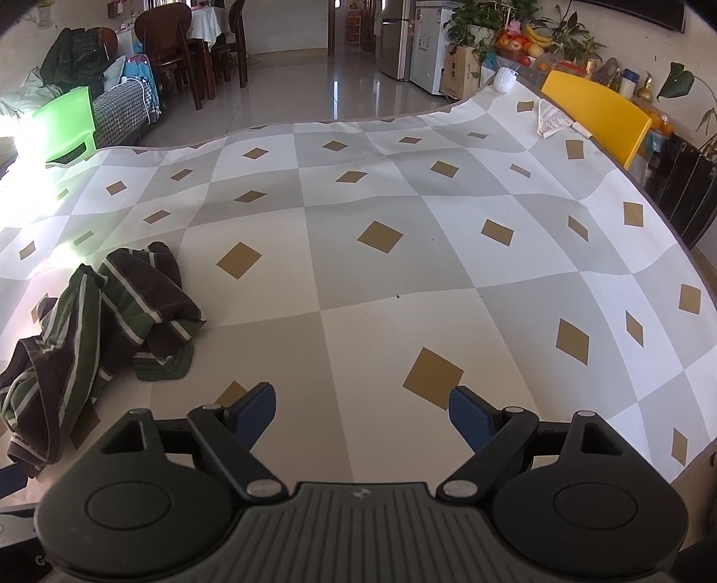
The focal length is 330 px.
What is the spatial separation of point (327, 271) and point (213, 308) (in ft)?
0.42

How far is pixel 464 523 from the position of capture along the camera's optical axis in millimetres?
46

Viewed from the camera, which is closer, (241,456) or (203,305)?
(241,456)

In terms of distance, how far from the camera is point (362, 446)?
0.791ft

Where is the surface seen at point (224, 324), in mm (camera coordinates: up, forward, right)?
(-13, 312, -135)

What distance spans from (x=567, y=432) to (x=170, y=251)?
1.465ft

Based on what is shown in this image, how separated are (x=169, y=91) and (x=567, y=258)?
10.044 feet

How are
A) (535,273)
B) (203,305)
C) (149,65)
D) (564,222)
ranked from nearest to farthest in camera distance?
(203,305)
(535,273)
(564,222)
(149,65)

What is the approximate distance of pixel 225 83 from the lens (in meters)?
2.27

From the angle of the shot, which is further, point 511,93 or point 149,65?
point 149,65

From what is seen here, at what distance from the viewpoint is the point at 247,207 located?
45.9 centimetres

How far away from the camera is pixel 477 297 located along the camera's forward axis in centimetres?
34.2

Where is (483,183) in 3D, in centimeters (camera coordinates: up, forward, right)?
(21.8, 51.3, 20.9)

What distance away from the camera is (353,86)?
2.19 meters

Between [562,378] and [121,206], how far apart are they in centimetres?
78.7

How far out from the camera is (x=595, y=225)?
481mm

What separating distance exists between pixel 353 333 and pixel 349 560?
26.9cm

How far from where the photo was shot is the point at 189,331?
0.944ft

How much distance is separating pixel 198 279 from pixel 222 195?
0.24 metres

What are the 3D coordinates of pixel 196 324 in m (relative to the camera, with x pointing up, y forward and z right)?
(-0.012, 0.291, -0.156)

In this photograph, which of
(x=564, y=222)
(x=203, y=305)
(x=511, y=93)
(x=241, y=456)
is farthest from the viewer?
(x=511, y=93)

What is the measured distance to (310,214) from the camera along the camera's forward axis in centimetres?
42.2
